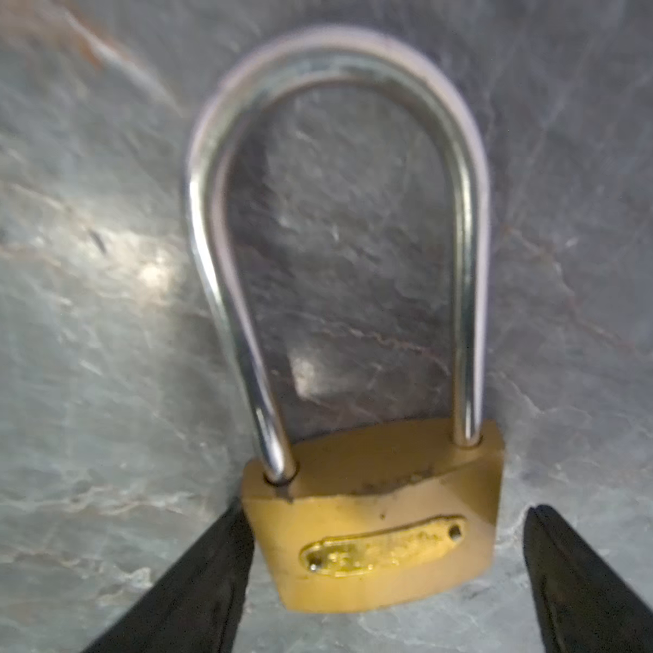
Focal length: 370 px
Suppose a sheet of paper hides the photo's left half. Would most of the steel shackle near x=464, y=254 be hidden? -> no
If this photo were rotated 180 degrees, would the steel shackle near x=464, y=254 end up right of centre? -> no
